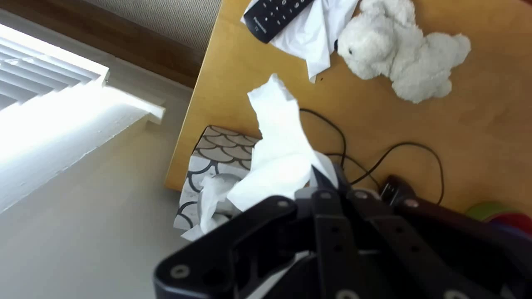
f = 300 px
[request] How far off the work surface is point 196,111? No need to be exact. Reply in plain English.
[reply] It's 0 cm up.
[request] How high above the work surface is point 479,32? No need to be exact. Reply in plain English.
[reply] It's 0 cm up.
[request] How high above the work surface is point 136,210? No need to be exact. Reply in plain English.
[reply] It's 5 cm up.
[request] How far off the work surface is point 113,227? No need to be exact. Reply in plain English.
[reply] Its height is 10 cm.
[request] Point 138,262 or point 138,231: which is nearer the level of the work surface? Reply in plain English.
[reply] Point 138,231 is lower.
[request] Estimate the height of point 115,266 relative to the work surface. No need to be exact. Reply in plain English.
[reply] It's 16 cm up.
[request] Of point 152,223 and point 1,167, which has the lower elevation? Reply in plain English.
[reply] It's point 152,223.
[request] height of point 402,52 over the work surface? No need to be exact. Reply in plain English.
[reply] Its height is 6 cm.
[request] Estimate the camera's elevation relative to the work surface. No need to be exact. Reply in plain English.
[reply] It's 48 cm up.
